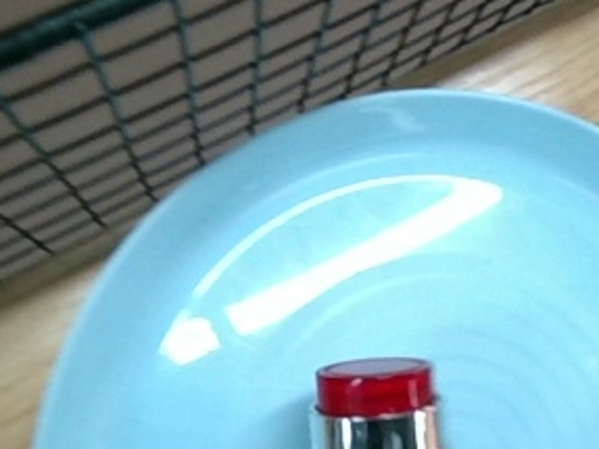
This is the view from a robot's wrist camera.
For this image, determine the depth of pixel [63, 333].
20.1 cm

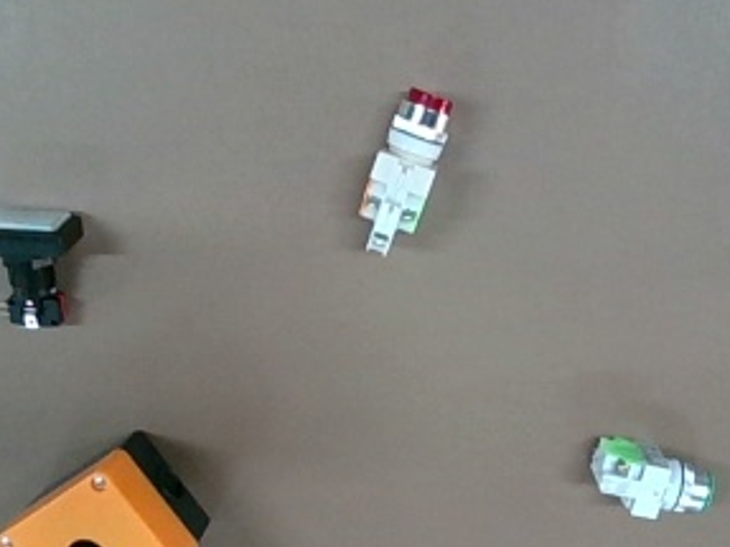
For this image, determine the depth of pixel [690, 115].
50.4 cm

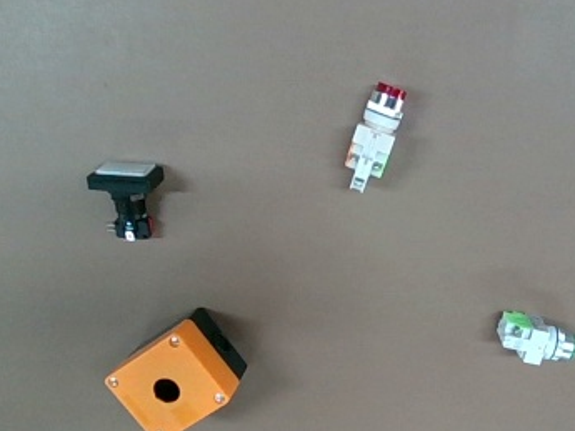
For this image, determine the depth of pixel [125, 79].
54.7 cm

